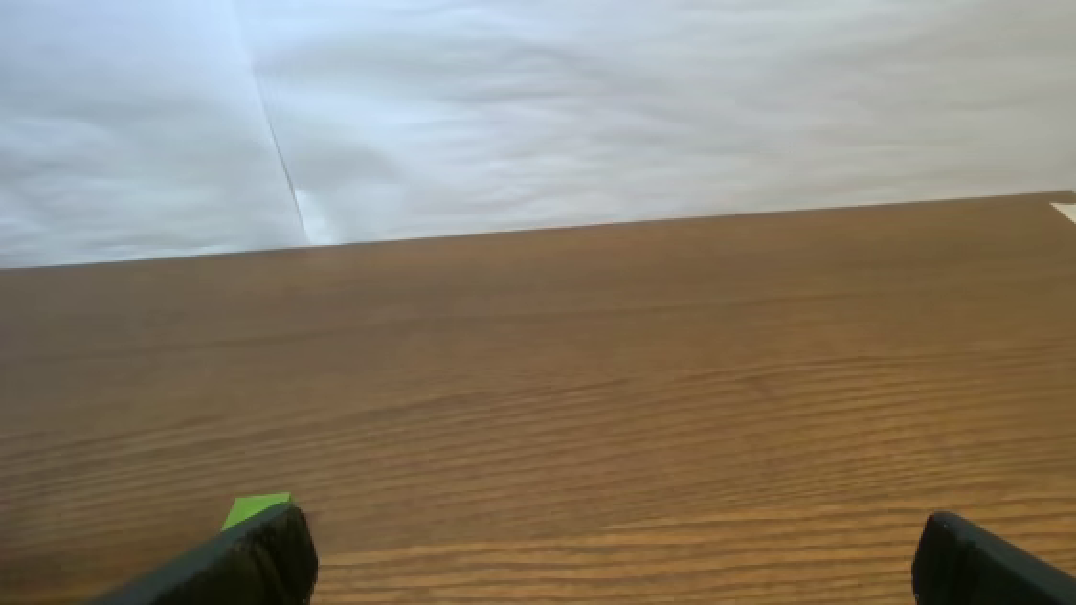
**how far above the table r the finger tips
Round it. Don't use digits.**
Eighteen centimetres

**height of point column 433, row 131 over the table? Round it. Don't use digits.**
Ten centimetres

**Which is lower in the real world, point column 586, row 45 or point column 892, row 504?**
Point column 892, row 504

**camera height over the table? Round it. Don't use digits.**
Twenty-six centimetres

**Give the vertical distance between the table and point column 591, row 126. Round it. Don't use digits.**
Nine centimetres

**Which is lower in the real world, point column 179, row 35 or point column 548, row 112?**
Point column 548, row 112

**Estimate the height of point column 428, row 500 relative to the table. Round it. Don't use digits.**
Zero centimetres

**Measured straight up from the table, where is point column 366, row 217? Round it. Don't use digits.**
Two centimetres

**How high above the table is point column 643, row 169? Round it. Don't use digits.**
Five centimetres

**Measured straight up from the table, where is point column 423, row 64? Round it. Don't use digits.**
Sixteen centimetres

